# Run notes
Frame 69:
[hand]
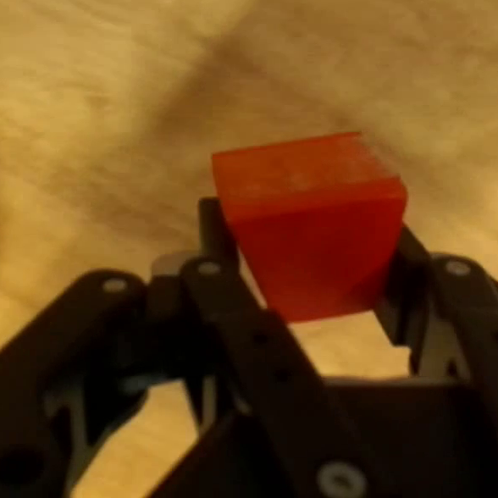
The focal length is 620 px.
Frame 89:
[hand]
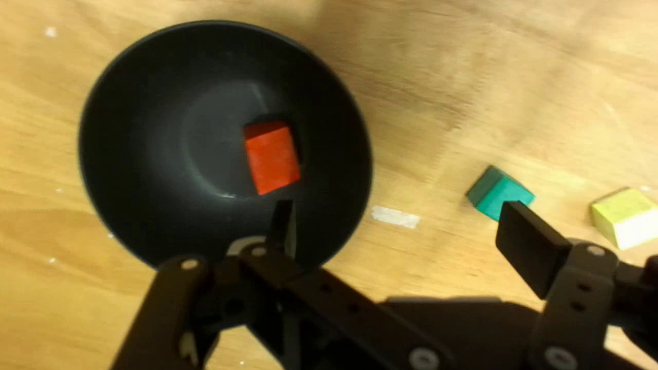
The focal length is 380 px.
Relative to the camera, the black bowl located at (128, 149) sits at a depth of 25.6 centimeters.
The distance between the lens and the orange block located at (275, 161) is 26.4 centimeters.
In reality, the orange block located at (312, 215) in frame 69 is 3.7 centimeters wide.
